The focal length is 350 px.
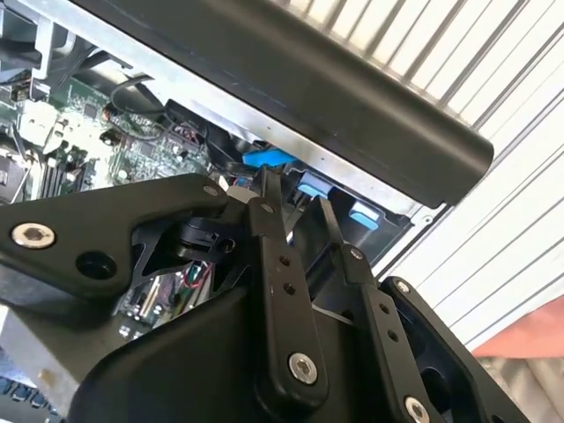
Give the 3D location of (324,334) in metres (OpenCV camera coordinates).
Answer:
(0.011, 0.031, 0.086)

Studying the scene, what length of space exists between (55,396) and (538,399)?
73.9 cm

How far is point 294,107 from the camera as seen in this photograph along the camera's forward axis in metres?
0.151

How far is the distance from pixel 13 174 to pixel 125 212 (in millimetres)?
378

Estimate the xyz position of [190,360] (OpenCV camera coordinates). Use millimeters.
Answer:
(-17, 28, 64)

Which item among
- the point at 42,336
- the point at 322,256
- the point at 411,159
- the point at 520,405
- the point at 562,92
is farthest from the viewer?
the point at 520,405

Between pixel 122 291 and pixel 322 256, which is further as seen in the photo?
pixel 322 256

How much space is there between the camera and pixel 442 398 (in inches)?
3.54

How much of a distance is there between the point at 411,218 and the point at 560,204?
0.816 feet

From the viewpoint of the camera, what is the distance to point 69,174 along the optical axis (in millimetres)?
340

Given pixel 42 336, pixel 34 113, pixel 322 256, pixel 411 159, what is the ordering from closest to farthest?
pixel 42 336
pixel 322 256
pixel 411 159
pixel 34 113

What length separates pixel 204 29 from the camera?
14.0 cm

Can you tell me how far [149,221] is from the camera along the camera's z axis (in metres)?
0.089

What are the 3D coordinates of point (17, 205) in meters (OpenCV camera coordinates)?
(-0.054, -0.001, 0.070)

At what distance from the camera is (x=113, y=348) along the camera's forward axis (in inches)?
2.60

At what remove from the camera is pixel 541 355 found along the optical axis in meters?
0.533

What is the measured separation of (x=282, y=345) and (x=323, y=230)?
7.1cm

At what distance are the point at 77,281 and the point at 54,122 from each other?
340 mm

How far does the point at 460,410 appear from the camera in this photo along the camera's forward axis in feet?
0.274

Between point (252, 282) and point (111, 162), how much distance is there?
315 mm

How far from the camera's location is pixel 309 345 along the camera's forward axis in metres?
0.071

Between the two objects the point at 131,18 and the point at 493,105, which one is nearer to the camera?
the point at 131,18

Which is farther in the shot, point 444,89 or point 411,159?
point 444,89
